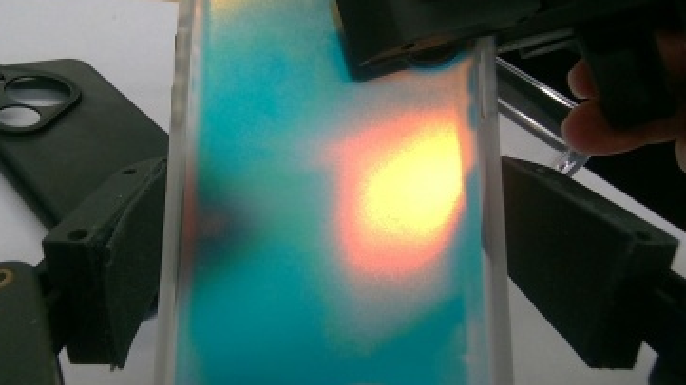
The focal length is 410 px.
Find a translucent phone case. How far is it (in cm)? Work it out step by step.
Location: (333, 302)
Edge pixels: (170, 176), (496, 176)
Apparent size = 496 − 170 = 326 px
Physical size ≈ 6.5 cm
Depth = focal length × physical size ÷ apparent size = 410 × 6.5 ÷ 326 = 8.2 cm
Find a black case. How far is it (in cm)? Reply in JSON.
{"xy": [86, 133], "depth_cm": 19.9}
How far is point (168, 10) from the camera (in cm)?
38.1
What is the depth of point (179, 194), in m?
0.08
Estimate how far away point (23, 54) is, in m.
0.25
